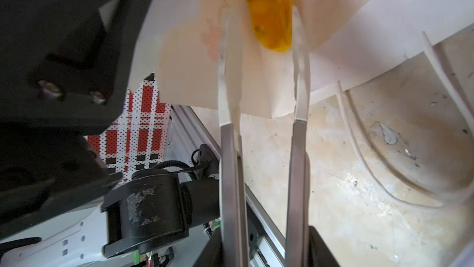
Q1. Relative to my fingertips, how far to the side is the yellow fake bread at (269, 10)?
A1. 1 cm to the right

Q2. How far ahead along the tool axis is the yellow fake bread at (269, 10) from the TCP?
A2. approx. 15 cm

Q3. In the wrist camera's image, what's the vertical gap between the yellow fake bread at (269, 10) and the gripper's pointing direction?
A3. 10 cm up

